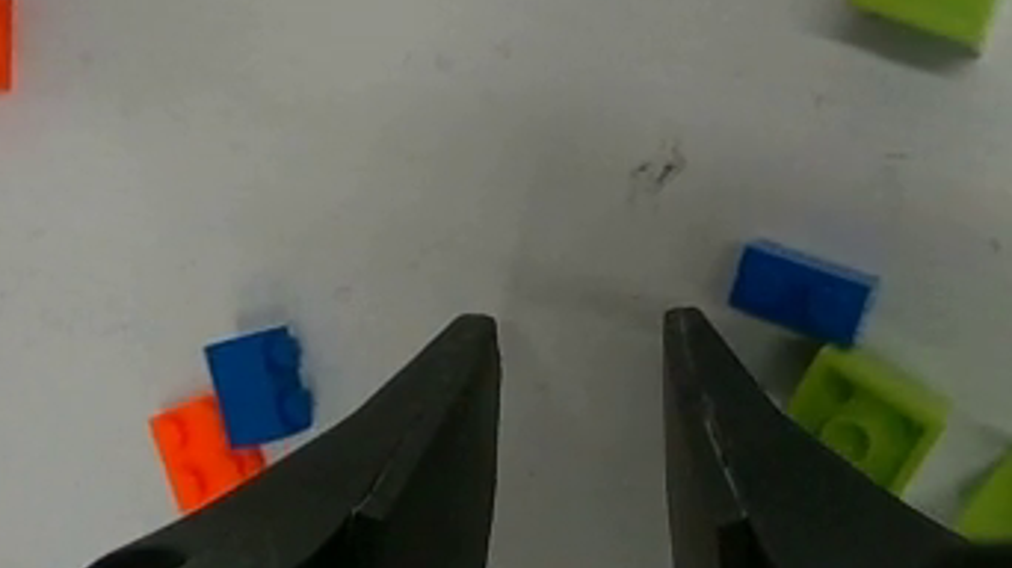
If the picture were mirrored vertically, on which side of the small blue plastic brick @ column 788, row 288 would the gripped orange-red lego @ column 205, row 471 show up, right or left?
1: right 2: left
2
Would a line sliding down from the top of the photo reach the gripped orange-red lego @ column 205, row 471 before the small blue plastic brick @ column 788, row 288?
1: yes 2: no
2
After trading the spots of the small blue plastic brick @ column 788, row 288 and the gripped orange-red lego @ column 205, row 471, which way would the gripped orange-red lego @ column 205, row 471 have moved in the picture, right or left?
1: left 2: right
2
